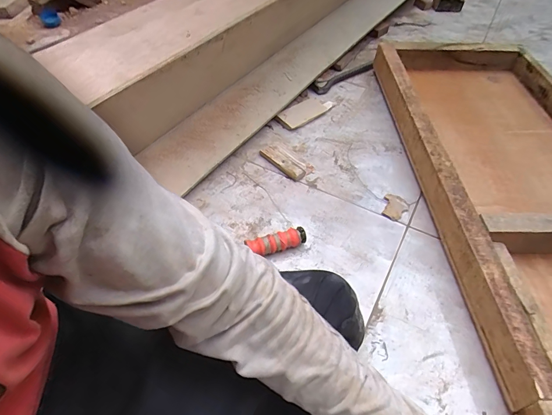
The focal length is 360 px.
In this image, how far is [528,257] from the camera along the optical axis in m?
0.585

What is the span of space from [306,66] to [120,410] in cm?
82.5

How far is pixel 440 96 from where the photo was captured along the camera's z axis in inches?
32.95

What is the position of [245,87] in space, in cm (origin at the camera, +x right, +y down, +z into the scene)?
(-6.8, -26.6, 79.7)

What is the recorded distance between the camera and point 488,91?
0.862 m

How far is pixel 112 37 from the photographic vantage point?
2.698 feet

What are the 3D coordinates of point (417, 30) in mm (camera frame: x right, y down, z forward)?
(448, -561, 1143)

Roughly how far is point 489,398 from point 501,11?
1276mm

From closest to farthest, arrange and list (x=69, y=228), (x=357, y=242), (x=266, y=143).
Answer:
1. (x=69, y=228)
2. (x=357, y=242)
3. (x=266, y=143)

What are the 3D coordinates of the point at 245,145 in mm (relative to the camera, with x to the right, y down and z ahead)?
(-68, -137, 798)

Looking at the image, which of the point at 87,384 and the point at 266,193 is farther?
the point at 266,193

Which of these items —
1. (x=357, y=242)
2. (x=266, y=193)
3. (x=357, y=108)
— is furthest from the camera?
(x=357, y=108)

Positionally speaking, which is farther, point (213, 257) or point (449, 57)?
point (449, 57)

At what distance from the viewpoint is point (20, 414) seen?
0.870 feet

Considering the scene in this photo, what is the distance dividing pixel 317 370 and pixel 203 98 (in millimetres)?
589

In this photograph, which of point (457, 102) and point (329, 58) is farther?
point (329, 58)

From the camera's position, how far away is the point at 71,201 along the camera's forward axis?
0.651ft

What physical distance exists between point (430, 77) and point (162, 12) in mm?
678

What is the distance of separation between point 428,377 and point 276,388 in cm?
27.5

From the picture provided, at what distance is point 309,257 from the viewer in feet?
2.011

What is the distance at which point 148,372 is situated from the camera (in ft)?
1.109

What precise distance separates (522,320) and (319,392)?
12.41 inches

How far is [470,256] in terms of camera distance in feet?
1.752
